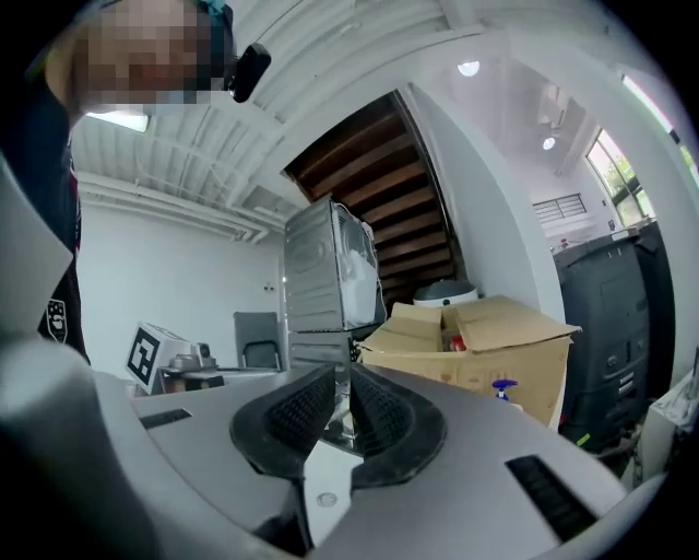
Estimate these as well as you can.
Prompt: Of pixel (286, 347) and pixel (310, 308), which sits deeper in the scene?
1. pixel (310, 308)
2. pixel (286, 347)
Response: 2

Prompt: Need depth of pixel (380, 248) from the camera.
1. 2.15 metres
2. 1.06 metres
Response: 1

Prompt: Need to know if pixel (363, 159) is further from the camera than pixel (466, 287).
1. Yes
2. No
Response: 1

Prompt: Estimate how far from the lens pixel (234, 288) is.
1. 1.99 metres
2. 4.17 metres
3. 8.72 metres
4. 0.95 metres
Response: 1

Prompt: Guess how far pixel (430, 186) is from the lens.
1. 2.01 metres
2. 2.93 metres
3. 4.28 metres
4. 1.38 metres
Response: 4

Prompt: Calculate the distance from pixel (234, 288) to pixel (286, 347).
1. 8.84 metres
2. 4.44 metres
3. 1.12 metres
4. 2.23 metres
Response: 3

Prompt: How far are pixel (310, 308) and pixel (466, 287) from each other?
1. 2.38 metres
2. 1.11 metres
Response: 2

